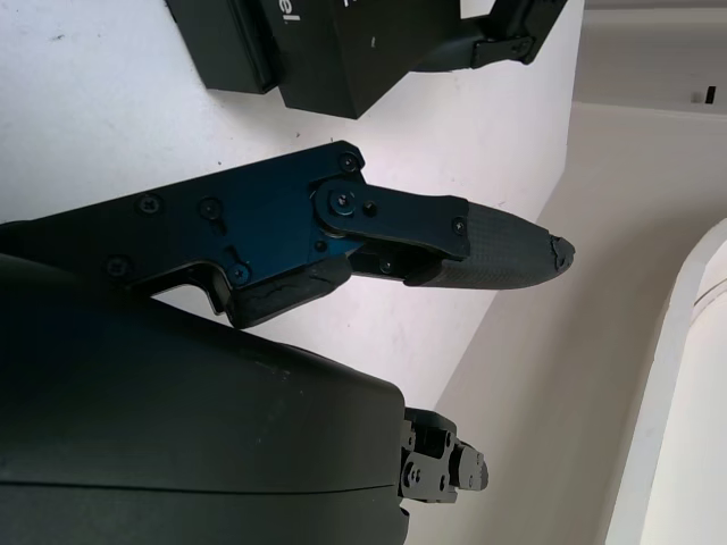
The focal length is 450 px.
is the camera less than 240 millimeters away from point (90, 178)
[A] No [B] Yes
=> [B] Yes
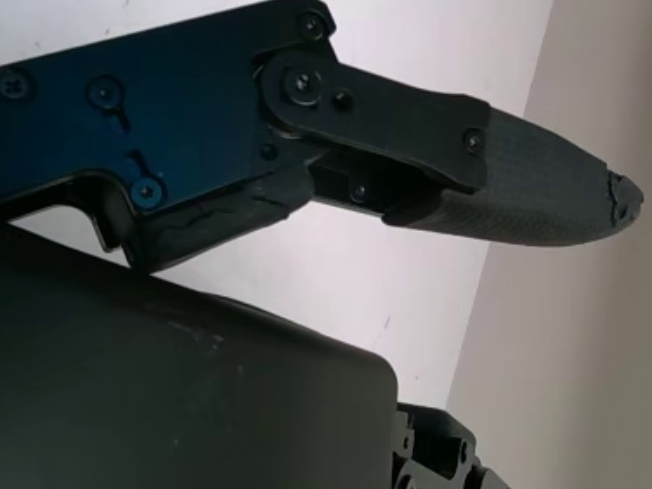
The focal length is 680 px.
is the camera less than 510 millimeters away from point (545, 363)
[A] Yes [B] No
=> [B] No
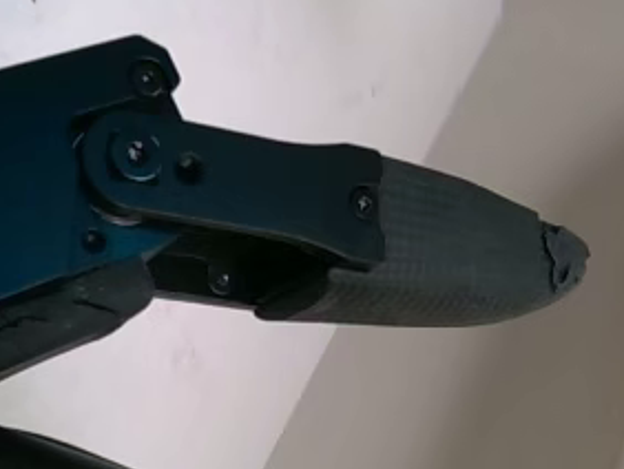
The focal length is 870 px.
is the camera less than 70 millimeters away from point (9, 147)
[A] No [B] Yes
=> [A] No
